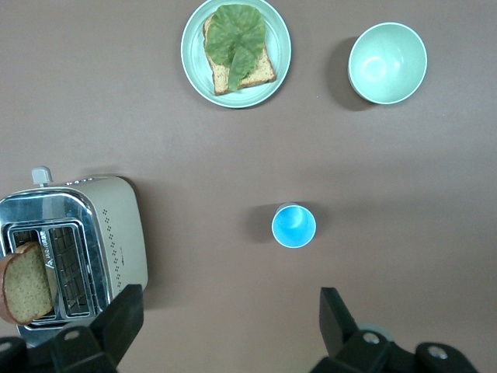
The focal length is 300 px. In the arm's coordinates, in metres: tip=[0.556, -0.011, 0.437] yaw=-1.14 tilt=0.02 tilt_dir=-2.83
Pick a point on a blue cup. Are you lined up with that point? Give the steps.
Blue cup: pixel (293, 223)
Spot straight below the gripper: (246, 196)
Gap right in the image: about 0.094 m
Gap up in the image: about -0.053 m
Image right, in the arm's axes = (cos(yaw), sin(yaw)) = (cos(-1.14), sin(-1.14)) = (0.418, -0.909)
Image up, in the arm's axes = (-sin(yaw), cos(yaw)) = (0.909, 0.418)
Move = gap right * image right + gap up * image up = 0.094 * (0.418, -0.909) + (-0.053) * (0.909, 0.418) = (-0.009, -0.108) m
New position = tip + move = (0.556, -0.011) + (-0.009, -0.108) = (0.547, -0.119) m
Length of the move = sqrt((-0.009)^2 + (-0.108)^2) = 0.108 m
Lined up (within 0.02 m)? 0.108 >= 0.02, so no
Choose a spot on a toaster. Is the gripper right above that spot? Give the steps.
Toaster: pixel (85, 224)
Spot straight below the gripper: (246, 196)
Gap right in the image: about -0.230 m
Gap up in the image: about -0.014 m
Image right, in the arm's axes = (cos(yaw), sin(yaw)) = (cos(-1.14), sin(-1.14)) = (0.418, -0.909)
Image up, in the arm's axes = (-sin(yaw), cos(yaw)) = (0.909, 0.418)
Move = gap right * image right + gap up * image up = -0.230 * (0.418, -0.909) + (-0.014) * (0.909, 0.418) = (-0.109, 0.203) m
New position = tip + move = (0.556, -0.011) + (-0.109, 0.203) = (0.447, 0.192) m
Length of the move = sqrt((-0.109)^2 + 0.203^2) = 0.230 m
Lined up (within 0.02 m)? 0.230 >= 0.02, so no
